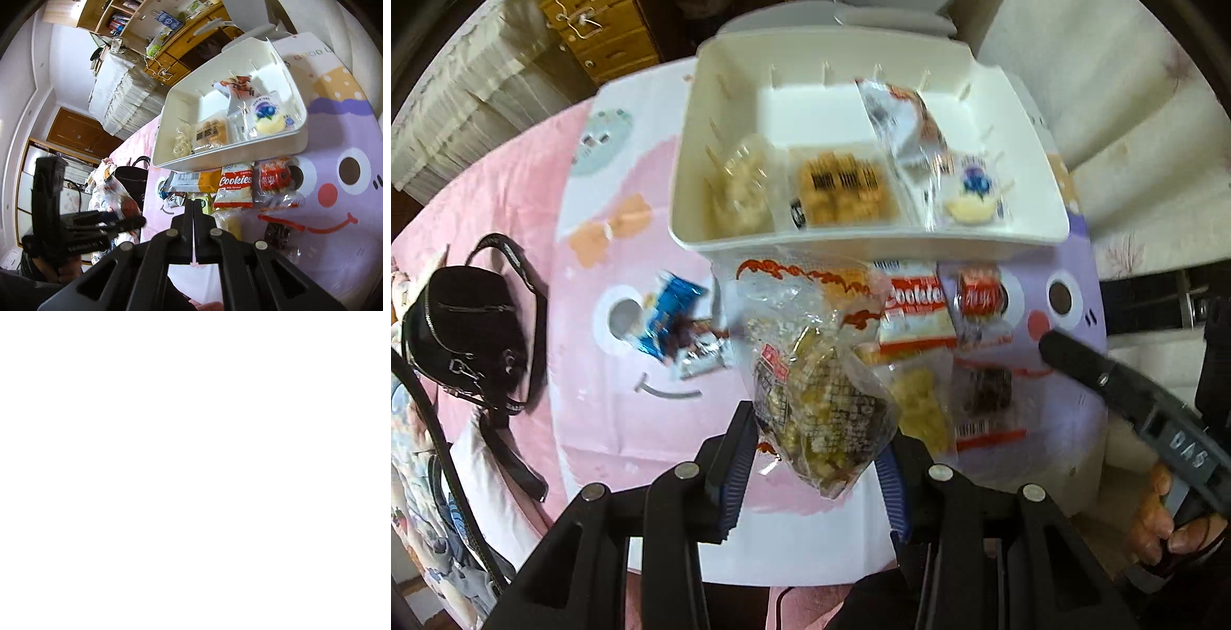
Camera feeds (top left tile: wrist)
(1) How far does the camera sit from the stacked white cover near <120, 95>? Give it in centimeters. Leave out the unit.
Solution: 146.3
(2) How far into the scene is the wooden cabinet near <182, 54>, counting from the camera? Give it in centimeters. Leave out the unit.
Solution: 98.9
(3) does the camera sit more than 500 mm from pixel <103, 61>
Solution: Yes
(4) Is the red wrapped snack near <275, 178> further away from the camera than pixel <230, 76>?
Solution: No
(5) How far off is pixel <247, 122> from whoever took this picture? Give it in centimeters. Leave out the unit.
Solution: 22.5
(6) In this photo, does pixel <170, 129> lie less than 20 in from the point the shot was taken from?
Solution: Yes
